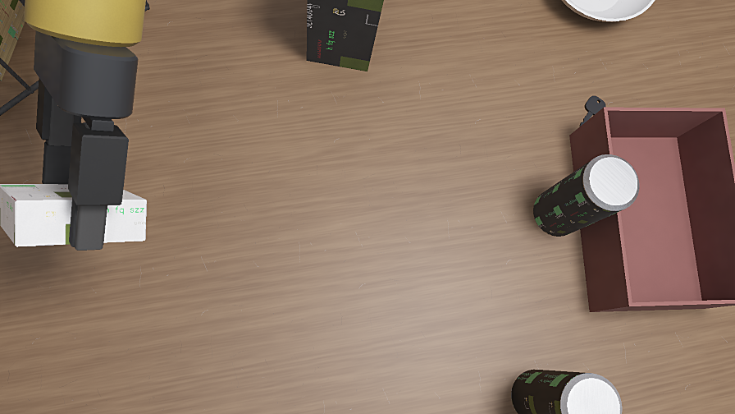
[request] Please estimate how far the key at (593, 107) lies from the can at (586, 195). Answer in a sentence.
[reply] The real-world distance between the key at (593, 107) and the can at (586, 195) is approximately 20 cm.
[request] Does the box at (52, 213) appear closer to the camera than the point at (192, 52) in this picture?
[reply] Yes.
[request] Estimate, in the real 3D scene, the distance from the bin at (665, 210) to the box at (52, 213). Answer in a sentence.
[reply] The direct distance between the bin at (665, 210) and the box at (52, 213) works out to 62 cm.
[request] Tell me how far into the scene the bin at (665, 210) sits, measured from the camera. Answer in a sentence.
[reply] The bin at (665, 210) lies at roughly 70 cm from the camera.
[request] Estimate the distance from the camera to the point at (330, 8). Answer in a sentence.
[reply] From the look of it, the point at (330, 8) is 59 cm from the camera.
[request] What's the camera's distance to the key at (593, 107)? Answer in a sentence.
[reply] Measured from the camera, the key at (593, 107) is 72 cm away.
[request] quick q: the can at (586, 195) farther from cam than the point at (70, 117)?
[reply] Yes.
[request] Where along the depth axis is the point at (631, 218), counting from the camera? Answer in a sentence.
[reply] The point at (631, 218) is at a depth of 69 cm.
